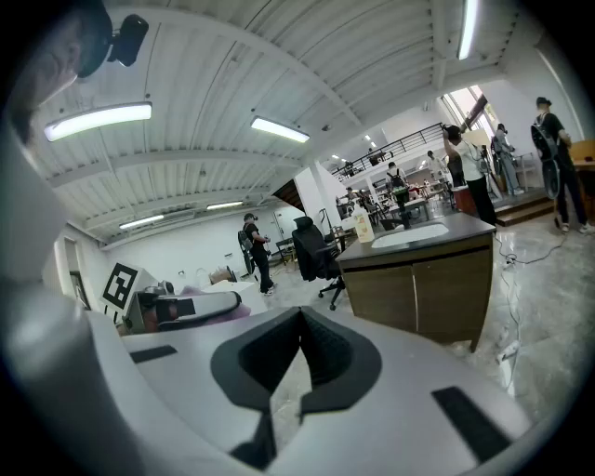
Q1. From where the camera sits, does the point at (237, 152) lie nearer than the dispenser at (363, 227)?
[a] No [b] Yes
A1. a

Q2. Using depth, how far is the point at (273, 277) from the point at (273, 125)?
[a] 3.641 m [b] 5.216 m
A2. a

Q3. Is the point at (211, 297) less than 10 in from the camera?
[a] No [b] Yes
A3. b

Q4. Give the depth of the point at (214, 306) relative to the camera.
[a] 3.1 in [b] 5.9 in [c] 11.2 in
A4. b

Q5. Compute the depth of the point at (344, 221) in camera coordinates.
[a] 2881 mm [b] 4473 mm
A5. a

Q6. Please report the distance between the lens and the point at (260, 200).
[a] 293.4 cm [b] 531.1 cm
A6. b

